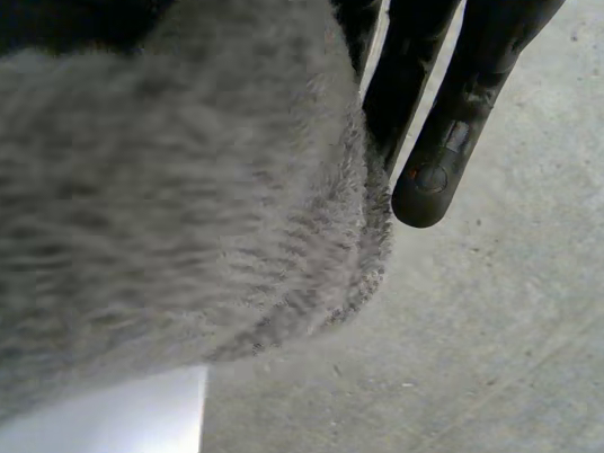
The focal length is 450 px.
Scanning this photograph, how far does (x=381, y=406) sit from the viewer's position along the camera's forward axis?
0.675m

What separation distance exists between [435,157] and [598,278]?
0.624 meters

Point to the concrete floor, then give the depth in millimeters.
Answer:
(491,375), 673 millimeters

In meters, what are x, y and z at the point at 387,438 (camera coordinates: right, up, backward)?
(0.132, -0.331, -0.704)

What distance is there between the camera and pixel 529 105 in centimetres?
50.7

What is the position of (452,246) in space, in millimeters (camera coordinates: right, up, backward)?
(191, -25, -573)

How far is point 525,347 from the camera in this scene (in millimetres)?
656

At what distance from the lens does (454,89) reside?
12.0cm

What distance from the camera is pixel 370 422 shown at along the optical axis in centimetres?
68.6

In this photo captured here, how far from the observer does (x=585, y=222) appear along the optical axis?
0.579 metres

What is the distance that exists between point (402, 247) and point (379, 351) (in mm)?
163

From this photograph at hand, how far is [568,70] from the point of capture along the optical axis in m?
0.495

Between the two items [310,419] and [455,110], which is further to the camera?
[310,419]

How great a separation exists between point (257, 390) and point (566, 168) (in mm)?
498

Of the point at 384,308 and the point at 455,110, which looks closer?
the point at 455,110

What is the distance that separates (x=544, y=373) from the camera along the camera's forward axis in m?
0.682

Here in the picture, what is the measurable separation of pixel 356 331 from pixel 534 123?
1.117 ft

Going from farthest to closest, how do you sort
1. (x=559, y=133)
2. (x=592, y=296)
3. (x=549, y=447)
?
(x=549, y=447) → (x=592, y=296) → (x=559, y=133)
